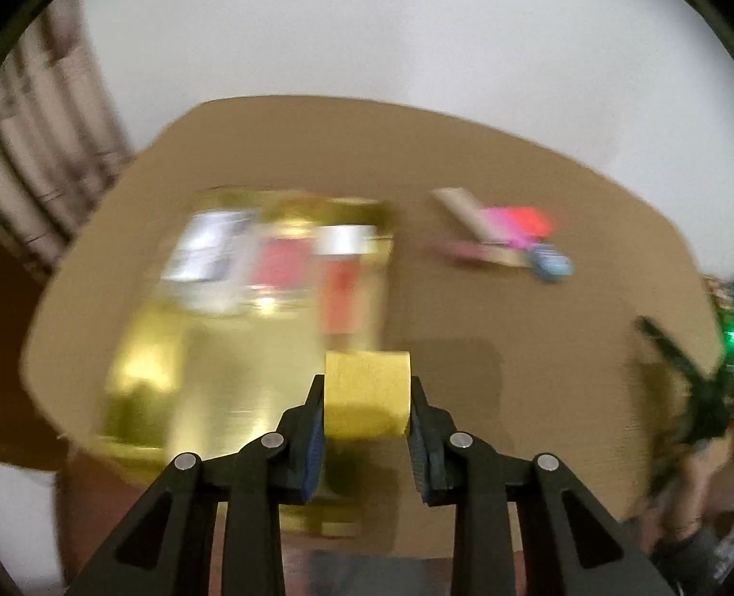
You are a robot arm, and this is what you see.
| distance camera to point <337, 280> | 10.0 inches |
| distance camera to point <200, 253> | 8.6 inches |
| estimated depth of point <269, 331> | 9.0 inches |
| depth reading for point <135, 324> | 8.6 inches |
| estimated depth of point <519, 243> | 11.2 inches |
